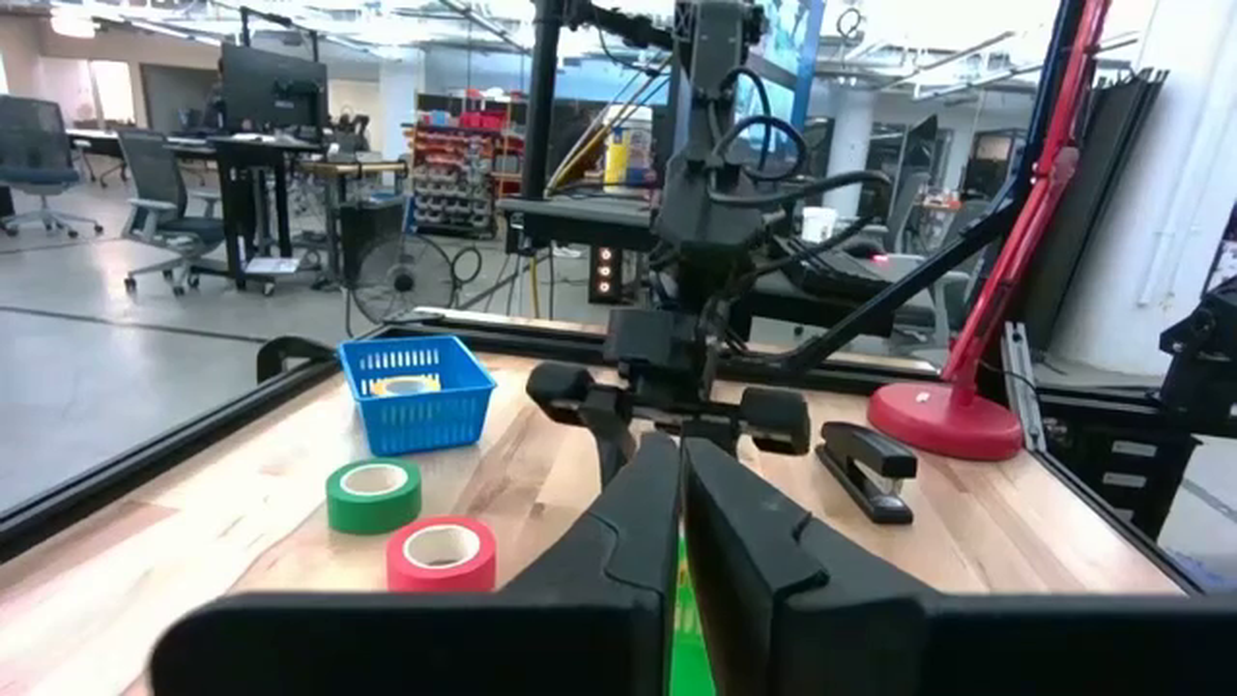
If the green tape roll at pixel (375, 484) were pushed toward the left edge of the photo, would it get horizontally farther from the stapler?
a. no b. yes
Answer: b
Turn this photo 90° to the right: does the stapler end up above or below the green tape roll at pixel (375, 484)?
a. above b. below
Answer: b
